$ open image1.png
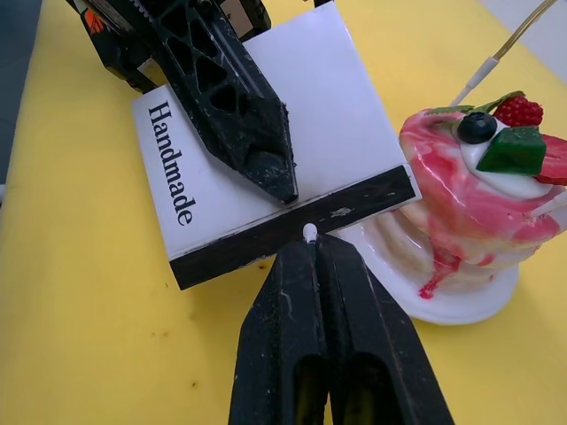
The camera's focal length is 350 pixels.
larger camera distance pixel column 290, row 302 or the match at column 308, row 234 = match at column 308, row 234
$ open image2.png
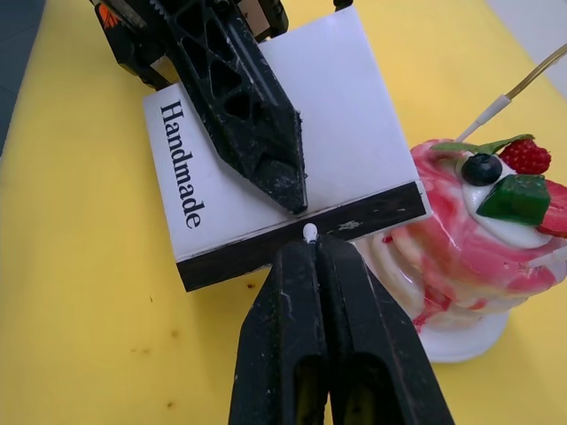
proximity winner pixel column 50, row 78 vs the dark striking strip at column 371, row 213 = dark striking strip at column 371, row 213
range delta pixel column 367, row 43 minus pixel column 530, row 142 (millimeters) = -32
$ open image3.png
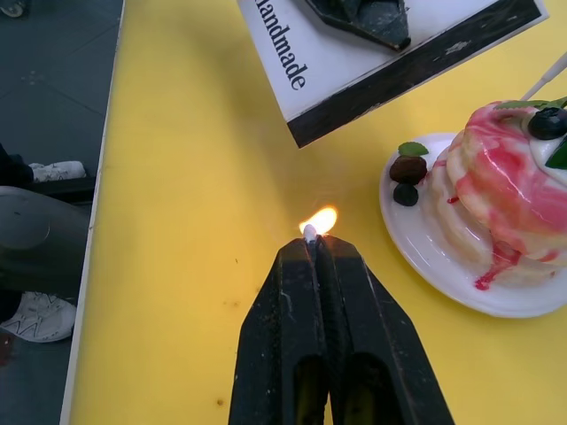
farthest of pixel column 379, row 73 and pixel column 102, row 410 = pixel column 102, row 410
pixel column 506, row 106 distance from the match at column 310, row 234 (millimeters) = 128
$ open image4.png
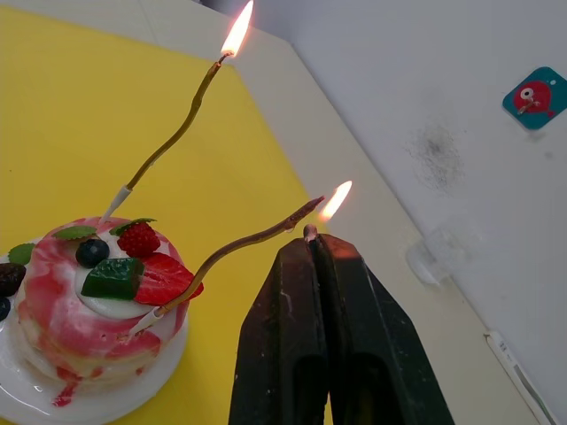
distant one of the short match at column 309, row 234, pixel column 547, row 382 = pixel column 547, row 382
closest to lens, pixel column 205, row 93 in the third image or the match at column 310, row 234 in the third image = match at column 310, row 234 in the third image
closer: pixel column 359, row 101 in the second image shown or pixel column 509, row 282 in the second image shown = pixel column 359, row 101 in the second image shown
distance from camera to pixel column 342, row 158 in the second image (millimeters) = 111
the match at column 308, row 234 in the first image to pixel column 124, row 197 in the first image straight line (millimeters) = 120
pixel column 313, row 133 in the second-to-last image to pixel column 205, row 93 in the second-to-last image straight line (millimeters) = 142
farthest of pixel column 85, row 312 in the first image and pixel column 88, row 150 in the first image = pixel column 88, row 150 in the first image
